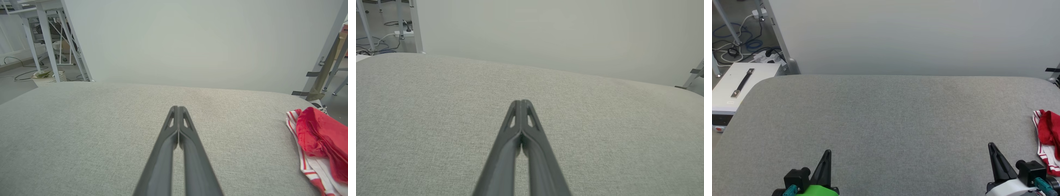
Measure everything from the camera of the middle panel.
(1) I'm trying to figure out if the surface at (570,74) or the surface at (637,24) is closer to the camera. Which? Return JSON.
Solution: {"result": "surface at (570,74)"}
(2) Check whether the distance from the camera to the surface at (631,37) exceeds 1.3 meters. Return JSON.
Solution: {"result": false}
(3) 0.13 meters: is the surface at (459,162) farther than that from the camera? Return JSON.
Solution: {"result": true}
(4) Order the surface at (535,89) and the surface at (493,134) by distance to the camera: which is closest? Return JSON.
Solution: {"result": "surface at (493,134)"}
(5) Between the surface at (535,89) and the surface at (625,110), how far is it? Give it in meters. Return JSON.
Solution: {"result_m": 0.196}
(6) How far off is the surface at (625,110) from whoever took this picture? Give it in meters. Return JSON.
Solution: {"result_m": 0.377}
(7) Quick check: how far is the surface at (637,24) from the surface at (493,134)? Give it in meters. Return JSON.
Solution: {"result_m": 0.690}
